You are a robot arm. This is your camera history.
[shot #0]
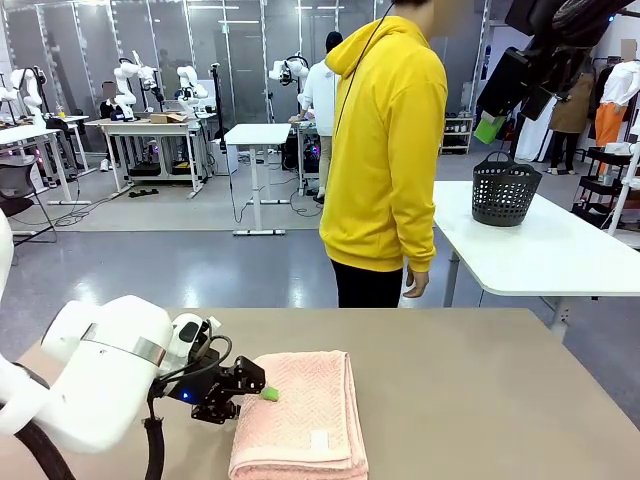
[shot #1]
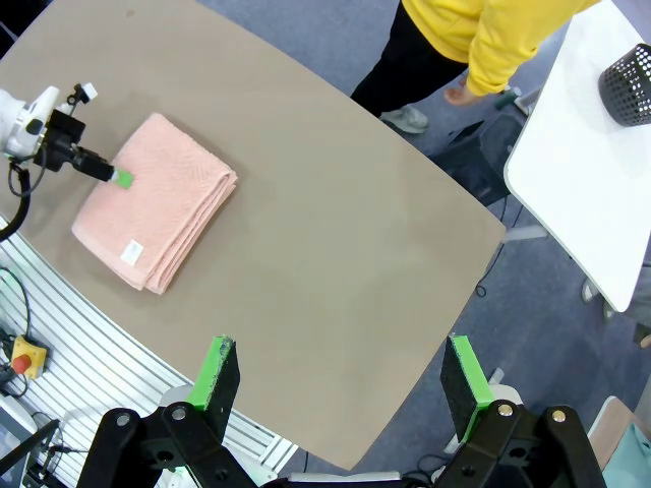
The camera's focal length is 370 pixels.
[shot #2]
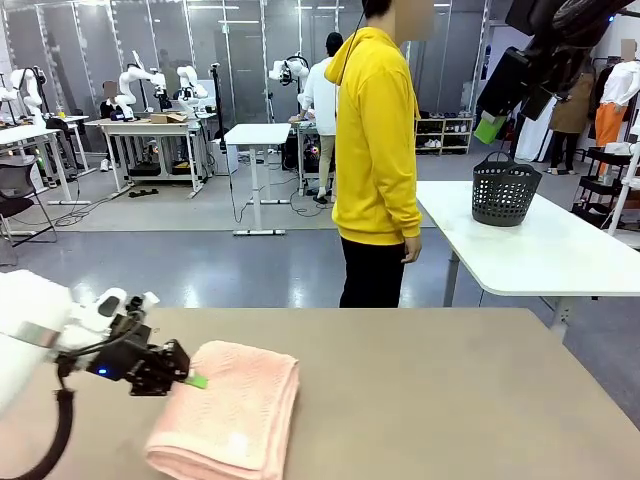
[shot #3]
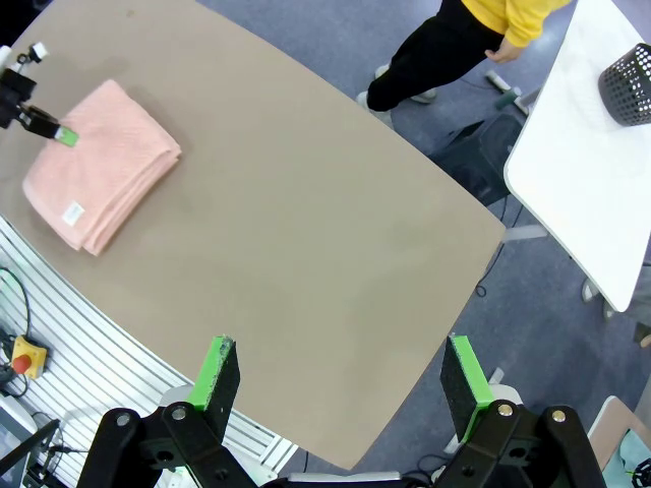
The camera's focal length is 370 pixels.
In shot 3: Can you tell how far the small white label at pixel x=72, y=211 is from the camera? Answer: 496 mm.
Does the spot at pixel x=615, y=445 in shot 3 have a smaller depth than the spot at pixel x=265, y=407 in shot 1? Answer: No.
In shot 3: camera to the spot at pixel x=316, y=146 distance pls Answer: 660 mm.
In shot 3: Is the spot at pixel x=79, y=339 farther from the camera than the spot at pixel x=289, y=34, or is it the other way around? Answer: The spot at pixel x=289, y=34.
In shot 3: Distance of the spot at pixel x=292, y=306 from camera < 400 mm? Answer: No.
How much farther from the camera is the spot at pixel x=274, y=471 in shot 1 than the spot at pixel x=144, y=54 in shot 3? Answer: 138 mm.
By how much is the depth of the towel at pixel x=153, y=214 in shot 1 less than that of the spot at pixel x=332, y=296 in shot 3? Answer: 102 mm.
